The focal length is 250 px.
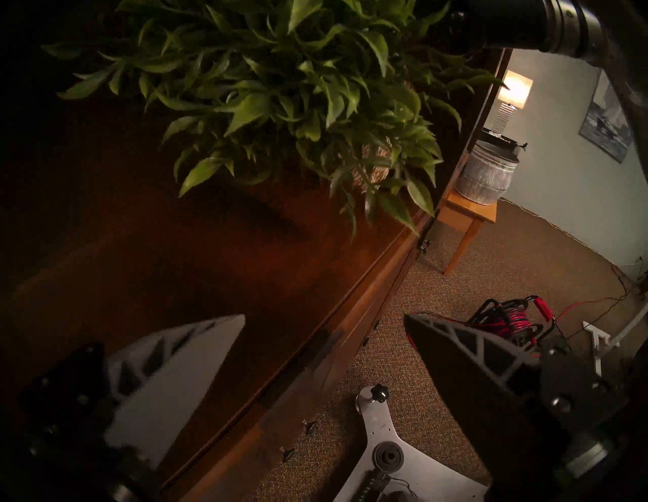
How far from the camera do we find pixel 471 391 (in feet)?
0.22

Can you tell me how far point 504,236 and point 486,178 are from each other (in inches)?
45.01

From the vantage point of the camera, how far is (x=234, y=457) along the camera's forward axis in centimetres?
15.9

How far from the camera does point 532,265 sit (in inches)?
68.89

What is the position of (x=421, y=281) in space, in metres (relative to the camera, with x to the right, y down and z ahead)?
(0.579, 0.172, 1.416)

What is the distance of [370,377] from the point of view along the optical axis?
959mm

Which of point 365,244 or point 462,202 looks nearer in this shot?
point 365,244

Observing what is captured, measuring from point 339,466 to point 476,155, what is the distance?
4.768ft

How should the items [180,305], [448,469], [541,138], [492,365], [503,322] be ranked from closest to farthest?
[492,365] → [180,305] → [448,469] → [503,322] → [541,138]

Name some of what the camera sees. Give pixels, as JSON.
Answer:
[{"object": "plant", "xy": [280, 87]}]

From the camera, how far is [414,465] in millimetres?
685

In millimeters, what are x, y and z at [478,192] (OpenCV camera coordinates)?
(805, -311, 1204)

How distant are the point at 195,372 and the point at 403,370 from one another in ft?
3.62

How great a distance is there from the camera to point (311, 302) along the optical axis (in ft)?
0.85

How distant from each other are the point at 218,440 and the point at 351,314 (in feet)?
0.56

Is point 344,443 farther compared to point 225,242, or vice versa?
point 344,443

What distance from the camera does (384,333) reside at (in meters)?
1.12

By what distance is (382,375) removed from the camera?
0.97 m
